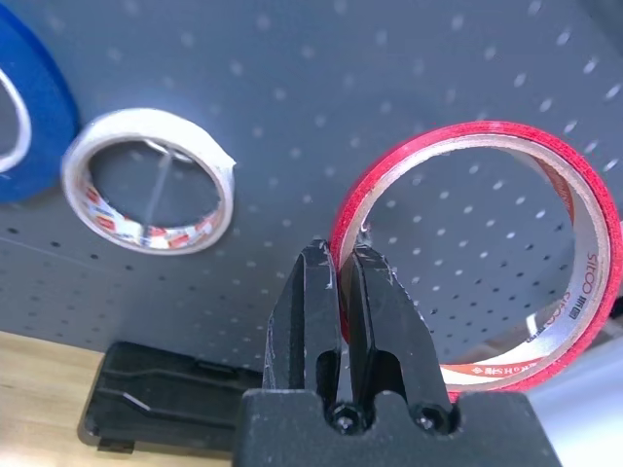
Operator: What's the depth of the spot at (531,353) in this frame? No need to be exact.
Robot: approximately 6 inches
Operator: What distance is the spot at (449,78) from the camera at? No need to be exact.
Robot: approximately 8 inches
Operator: The spot at (604,113) is how far from the spot at (381,152)? No need to be exact.
Robot: approximately 5 inches
Operator: If I'm looking through this camera, how far away is the spot at (604,113)? No need to be exact.
Robot: approximately 9 inches
